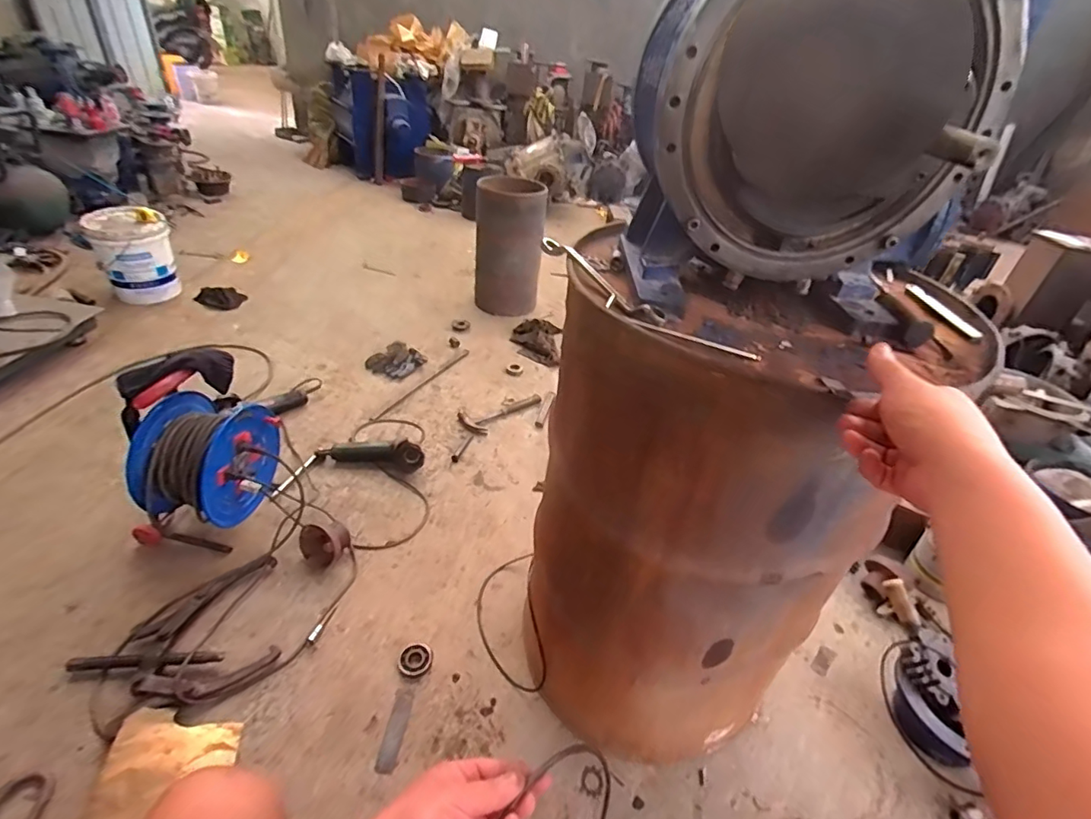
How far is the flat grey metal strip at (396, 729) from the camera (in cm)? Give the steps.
Opposite edges: (408, 684), (382, 774)
True span ≈ 19.1 cm
Span in the image = √((408 - 382)² + (774 - 684)²) = 94 px
Focal length ≈ 520 px
Depth = focal length × true span / span in the image = 520 × 19.1 / 94 = 105.7 cm
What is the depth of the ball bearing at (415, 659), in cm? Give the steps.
Opposite edges: (415, 643), (415, 679)
True span ≈ 8.1 cm
Span in the image = 679 - 643 = 36 px
Depth = focal length × true span / span in the image = 520 × 8.1 / 36 = 117.0 cm
